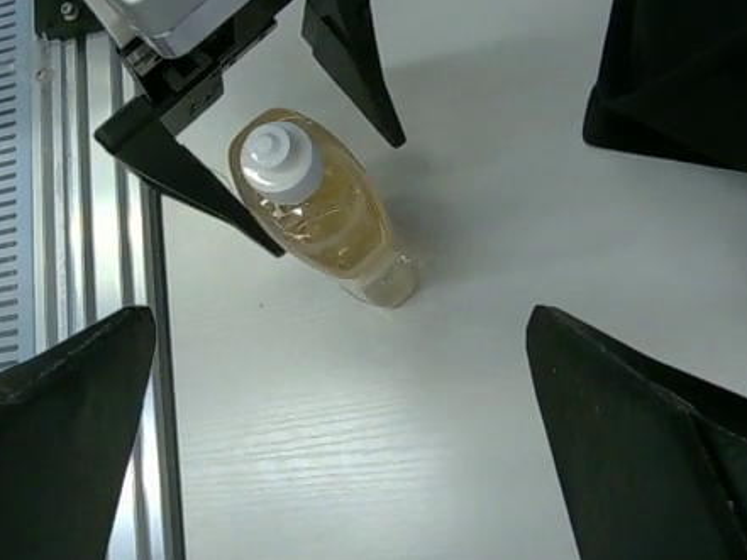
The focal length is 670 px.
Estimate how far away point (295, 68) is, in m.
0.472
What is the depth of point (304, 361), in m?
0.423
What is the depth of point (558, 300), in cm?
39.8
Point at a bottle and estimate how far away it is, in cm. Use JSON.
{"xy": [298, 180], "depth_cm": 25.5}
